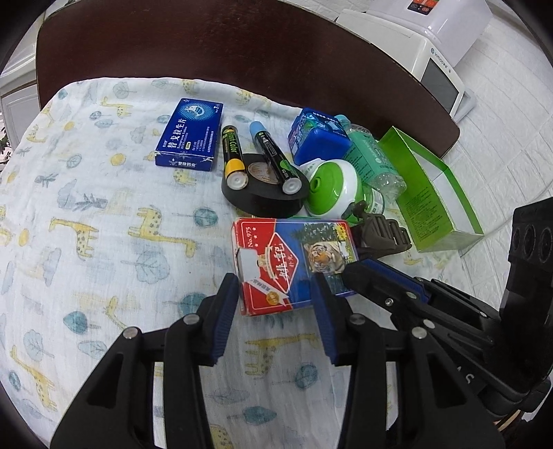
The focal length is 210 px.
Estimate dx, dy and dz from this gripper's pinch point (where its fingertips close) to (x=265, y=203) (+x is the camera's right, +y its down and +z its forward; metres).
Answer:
(-0.008, -0.051, 0.022)

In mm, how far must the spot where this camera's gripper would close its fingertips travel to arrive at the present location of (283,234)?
30

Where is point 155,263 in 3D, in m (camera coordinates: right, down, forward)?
(-0.085, 0.026, 0.128)

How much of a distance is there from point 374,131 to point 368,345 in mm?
374

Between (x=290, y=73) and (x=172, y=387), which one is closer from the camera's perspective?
(x=172, y=387)

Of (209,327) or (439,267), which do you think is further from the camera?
(439,267)

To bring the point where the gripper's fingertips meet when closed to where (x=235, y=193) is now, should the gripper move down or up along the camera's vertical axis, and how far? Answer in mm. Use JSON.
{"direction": "up", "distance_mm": 59}

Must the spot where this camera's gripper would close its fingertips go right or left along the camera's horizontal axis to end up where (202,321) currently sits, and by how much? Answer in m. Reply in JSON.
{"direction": "left", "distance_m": 0.030}

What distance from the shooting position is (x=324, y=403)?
0.372ft

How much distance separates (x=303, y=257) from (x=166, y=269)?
94 mm

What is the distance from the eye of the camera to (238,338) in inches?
4.88

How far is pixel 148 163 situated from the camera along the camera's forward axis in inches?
6.48

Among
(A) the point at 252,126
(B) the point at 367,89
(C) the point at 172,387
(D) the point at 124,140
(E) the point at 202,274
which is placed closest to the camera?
(C) the point at 172,387

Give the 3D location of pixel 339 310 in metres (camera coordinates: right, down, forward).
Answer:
(0.027, 0.037, 0.084)

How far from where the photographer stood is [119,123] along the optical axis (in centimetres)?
17.4

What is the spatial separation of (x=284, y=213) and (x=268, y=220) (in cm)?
3.2

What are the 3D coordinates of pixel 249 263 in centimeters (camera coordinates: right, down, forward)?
(-1.6, 2.1, 11.9)

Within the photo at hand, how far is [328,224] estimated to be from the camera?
0.15 metres

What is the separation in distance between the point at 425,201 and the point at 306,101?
0.23m

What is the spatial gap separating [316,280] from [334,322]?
3.2 centimetres

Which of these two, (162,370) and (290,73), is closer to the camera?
(162,370)

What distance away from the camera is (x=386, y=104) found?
279mm

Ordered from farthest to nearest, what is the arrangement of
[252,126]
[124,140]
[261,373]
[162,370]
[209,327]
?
[252,126], [124,140], [261,373], [162,370], [209,327]

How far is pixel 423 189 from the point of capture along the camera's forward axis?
0.816 ft

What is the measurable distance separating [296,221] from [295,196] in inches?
1.03

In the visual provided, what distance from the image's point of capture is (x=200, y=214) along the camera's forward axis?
161 millimetres

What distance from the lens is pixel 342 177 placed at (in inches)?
6.45
